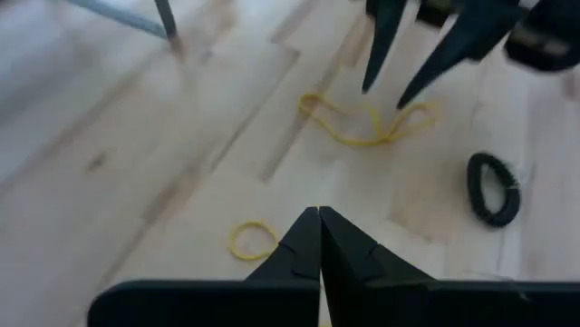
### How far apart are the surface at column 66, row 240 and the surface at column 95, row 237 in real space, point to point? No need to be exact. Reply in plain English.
Around 19 millimeters, point to point.

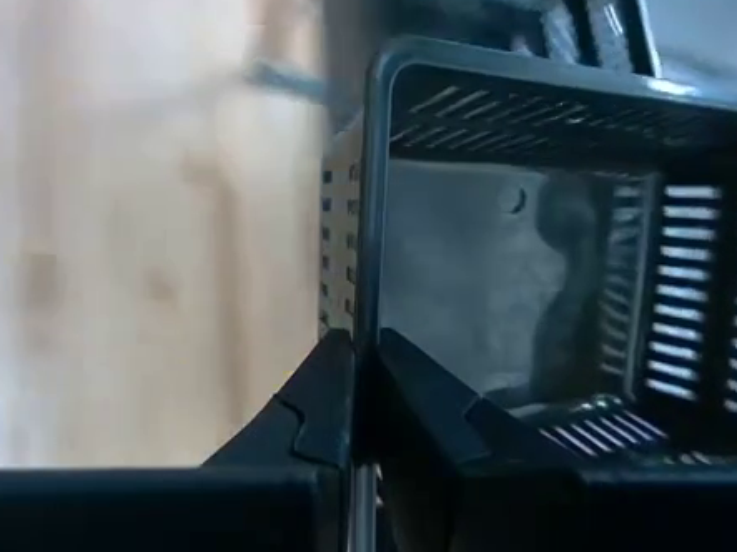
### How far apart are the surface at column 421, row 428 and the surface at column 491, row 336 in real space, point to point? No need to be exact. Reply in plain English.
Around 133 millimeters, point to point.

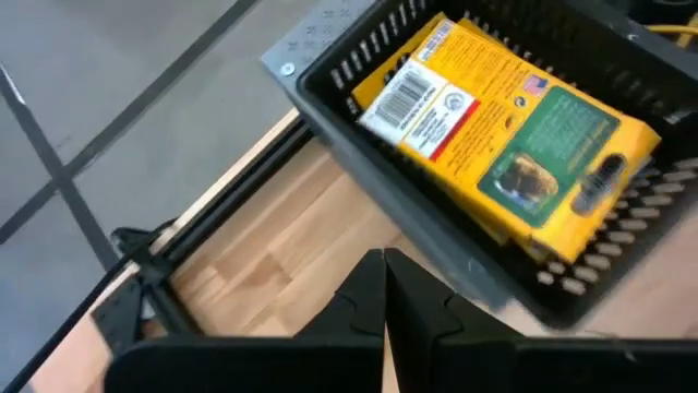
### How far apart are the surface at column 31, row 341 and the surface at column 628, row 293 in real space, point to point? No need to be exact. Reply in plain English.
Around 1916 millimeters, point to point.

